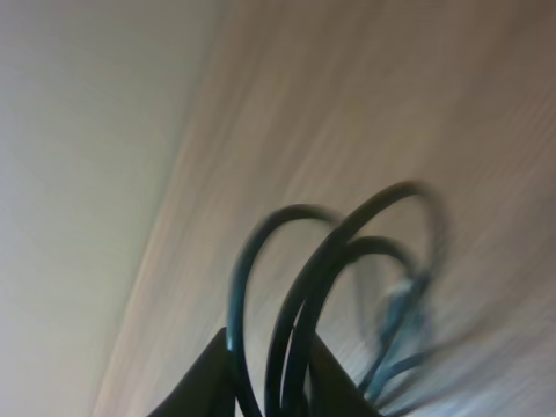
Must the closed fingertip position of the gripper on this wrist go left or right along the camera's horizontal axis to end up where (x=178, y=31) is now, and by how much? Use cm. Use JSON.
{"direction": "left", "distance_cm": 11.2}

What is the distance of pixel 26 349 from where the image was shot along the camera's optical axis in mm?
585

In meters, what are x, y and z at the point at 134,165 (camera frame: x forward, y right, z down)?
(0.496, -0.191, -0.058)

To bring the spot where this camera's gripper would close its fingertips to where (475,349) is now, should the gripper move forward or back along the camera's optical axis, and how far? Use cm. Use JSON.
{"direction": "forward", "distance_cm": 6.0}

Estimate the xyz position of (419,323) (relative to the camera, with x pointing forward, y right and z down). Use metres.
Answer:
(0.177, 0.066, 0.054)

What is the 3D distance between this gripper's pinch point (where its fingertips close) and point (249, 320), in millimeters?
209

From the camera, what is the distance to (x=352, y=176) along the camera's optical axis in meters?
0.225

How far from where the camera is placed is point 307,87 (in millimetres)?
273

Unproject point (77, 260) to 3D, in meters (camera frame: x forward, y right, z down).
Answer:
(0.538, -0.293, 0.075)

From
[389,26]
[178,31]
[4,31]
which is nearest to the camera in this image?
[389,26]

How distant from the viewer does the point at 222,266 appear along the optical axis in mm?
344

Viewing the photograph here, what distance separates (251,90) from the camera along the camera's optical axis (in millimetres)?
343

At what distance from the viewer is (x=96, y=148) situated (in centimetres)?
46.4

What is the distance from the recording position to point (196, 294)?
1.264 ft

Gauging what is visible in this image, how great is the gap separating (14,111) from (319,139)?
35.6cm

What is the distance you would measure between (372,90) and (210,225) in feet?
0.719

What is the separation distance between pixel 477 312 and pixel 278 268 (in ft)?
0.471

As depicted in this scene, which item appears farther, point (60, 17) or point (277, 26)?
point (60, 17)

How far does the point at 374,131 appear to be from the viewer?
21.5 centimetres

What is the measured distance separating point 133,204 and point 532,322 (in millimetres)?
491

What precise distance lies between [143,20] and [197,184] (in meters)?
0.191

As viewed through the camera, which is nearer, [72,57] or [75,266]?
[72,57]

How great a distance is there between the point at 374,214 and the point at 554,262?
8.6cm

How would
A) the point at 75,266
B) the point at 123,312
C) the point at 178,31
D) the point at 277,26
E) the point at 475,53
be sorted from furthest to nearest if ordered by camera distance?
the point at 123,312 → the point at 75,266 → the point at 178,31 → the point at 277,26 → the point at 475,53

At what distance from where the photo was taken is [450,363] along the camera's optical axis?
16.3cm

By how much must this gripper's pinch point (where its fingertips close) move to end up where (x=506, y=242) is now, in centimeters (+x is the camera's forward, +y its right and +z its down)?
(5.6, 9.4, -2.1)

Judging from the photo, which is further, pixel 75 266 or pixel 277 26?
pixel 75 266
